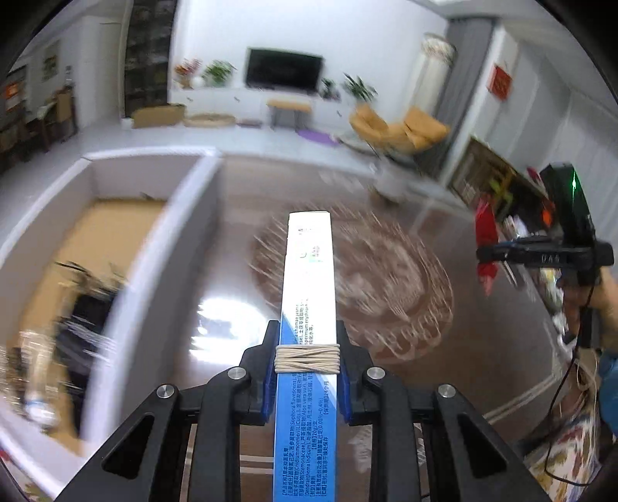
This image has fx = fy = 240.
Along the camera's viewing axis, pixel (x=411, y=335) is 11.4 inches out.
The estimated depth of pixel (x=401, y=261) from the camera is 15.3 inches.
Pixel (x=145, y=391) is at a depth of 6.6 inches.
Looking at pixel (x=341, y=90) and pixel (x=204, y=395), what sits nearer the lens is pixel (x=204, y=395).
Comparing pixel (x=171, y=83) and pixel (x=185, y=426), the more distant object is pixel (x=171, y=83).
